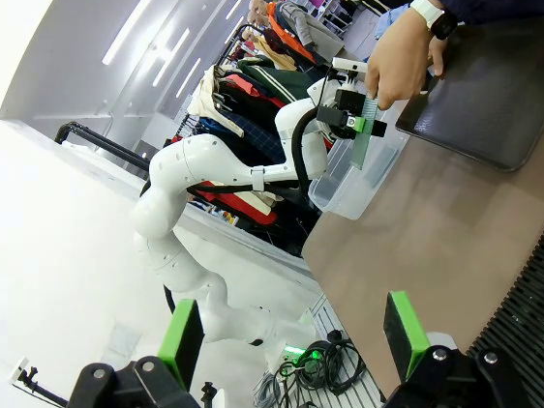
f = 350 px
Q1. Depth estimate for pixel column 523, row 294, please. Report lengths in centimetres. Roughly is fine. Write numbers in words.
A1. thirty-five centimetres

Q2. Is pixel column 168, row 95 more than 200 centimetres from where the picture was taken?
A2. yes

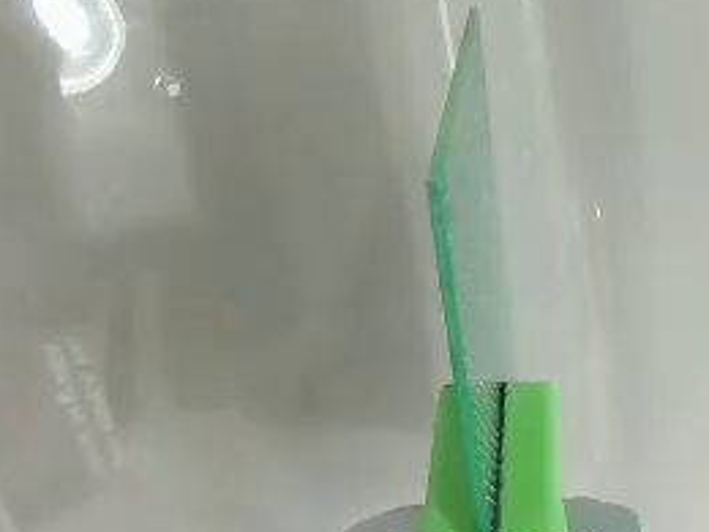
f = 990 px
Q3. Depth estimate for pixel column 224, row 214, please. Report lengths in centimetres. Roughly is fine. Write numbers in words.
A3. nineteen centimetres

Q4. Is pixel column 94, row 282 more than 35 centimetres from where the picture was taken?
A4. no

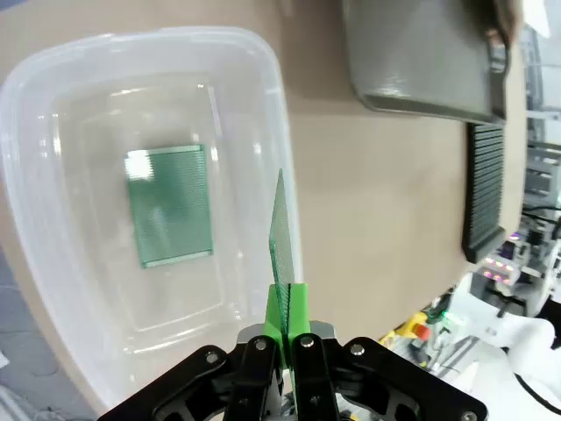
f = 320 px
Q5. Depth estimate for pixel column 304, row 32, please. Report lengths in centimetres. Roughly is fine. Write numbers in words.
A5. thirty-four centimetres

Q6. Is pixel column 301, row 314 more than 6 centimetres from where the picture was taken?
A6. yes

